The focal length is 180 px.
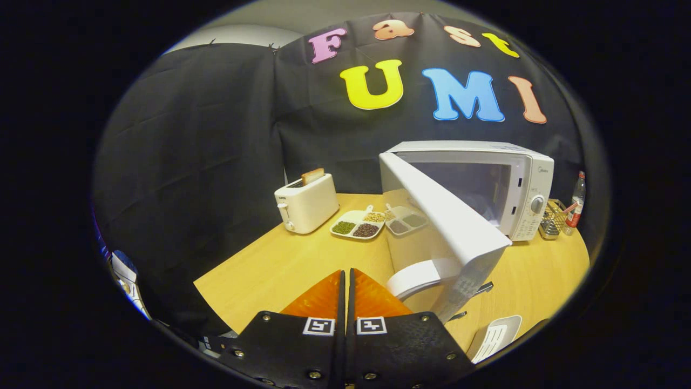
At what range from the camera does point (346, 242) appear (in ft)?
1.558

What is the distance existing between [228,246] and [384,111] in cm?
106.6

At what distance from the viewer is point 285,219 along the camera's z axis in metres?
0.539

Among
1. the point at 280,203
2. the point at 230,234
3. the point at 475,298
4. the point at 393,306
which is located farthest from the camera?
the point at 230,234

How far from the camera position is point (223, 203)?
696 millimetres

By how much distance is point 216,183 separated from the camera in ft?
2.150

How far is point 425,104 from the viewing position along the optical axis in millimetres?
599

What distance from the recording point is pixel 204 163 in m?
0.588

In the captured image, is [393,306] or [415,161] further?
[415,161]

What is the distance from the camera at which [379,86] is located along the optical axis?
2.121 feet

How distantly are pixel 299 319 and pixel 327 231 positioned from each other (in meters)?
0.488

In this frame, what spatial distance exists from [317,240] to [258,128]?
2.525ft

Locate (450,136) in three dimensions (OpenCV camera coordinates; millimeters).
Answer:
(424, -313, 616)

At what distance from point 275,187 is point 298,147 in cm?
29.1

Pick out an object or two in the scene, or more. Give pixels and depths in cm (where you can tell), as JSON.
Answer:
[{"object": "white toaster", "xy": [306, 204], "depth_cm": 52.0}, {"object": "white microwave", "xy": [518, 183]}, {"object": "wooden table", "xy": [280, 265], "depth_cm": 40.9}, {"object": "wire basket", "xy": [551, 219]}, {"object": "white slotted tray", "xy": [494, 337]}, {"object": "bottle", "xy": [578, 199]}]

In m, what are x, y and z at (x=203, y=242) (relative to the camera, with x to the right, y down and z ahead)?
(-0.700, 0.226, 0.600)

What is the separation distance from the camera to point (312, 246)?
48.0cm

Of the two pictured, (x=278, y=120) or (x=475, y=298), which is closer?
(x=475, y=298)
